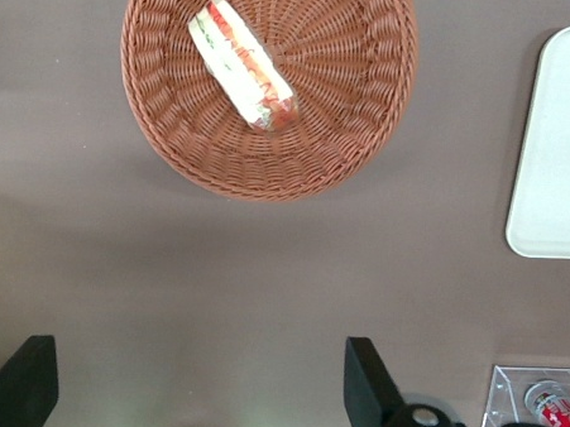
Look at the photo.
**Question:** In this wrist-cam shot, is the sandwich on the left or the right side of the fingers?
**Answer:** right

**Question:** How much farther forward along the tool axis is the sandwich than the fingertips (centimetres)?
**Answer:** approx. 30.5cm

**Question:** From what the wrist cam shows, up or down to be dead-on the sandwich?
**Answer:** up

